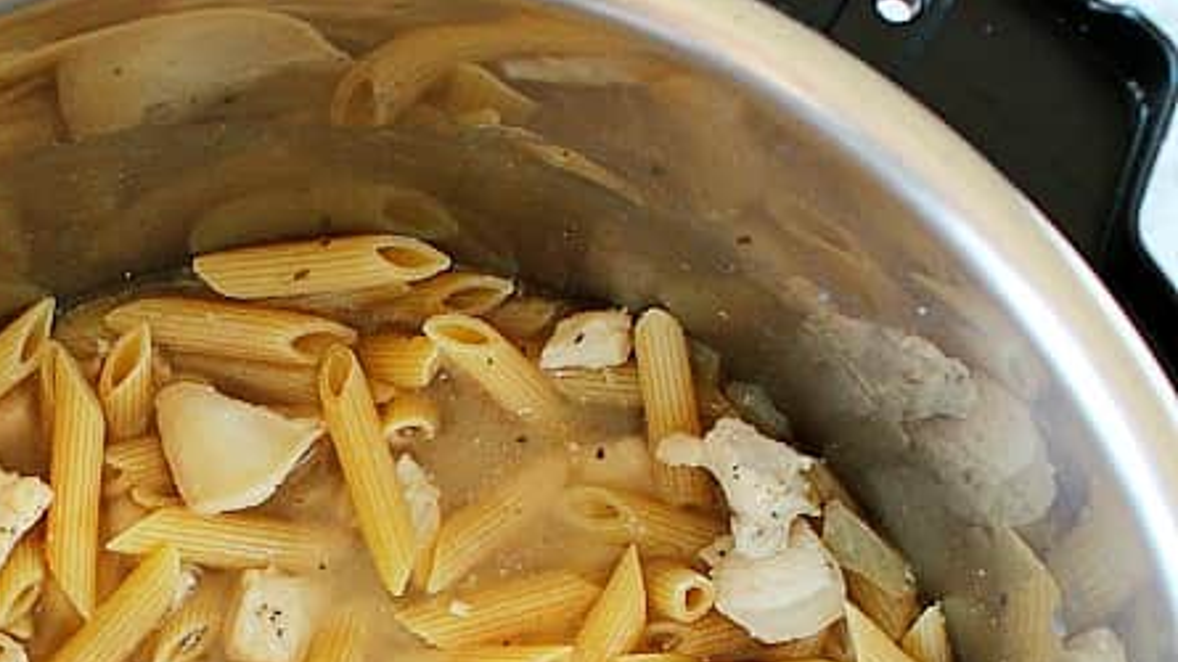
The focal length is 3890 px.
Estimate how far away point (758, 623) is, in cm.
62.9
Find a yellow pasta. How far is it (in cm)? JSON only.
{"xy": [72, 477], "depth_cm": 61.7}
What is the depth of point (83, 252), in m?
0.632
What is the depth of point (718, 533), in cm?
63.3
